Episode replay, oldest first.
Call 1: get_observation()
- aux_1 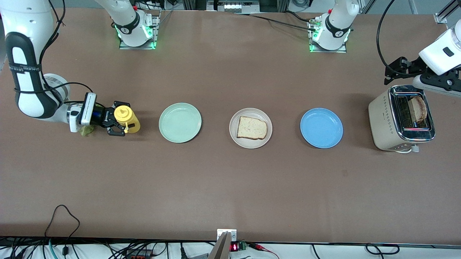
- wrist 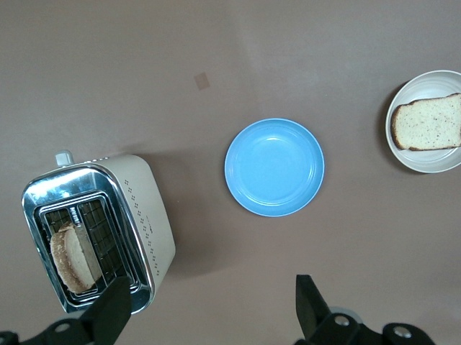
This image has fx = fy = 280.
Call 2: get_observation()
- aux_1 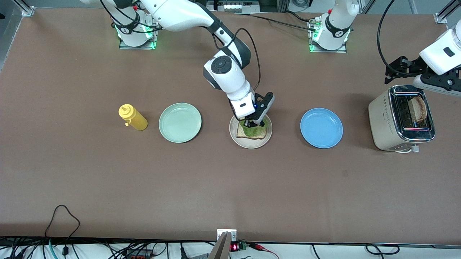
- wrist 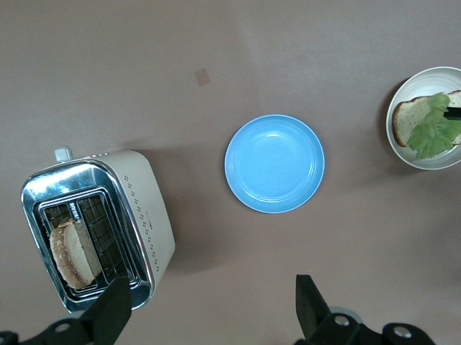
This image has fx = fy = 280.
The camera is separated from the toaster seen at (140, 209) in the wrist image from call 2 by 44.7 cm.
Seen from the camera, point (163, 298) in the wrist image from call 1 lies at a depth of 62.6 cm.
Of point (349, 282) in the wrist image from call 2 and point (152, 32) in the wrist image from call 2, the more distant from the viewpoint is point (349, 282) in the wrist image from call 2.
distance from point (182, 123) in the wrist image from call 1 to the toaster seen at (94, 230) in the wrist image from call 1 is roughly 26.0 cm
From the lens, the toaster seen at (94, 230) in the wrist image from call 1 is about 42.3 cm away.
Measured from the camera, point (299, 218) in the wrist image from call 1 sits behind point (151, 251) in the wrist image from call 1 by 14.7 cm.
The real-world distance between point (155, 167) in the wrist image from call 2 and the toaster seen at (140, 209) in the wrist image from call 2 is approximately 14.9 cm.
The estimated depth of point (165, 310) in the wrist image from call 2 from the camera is 63.4 cm.
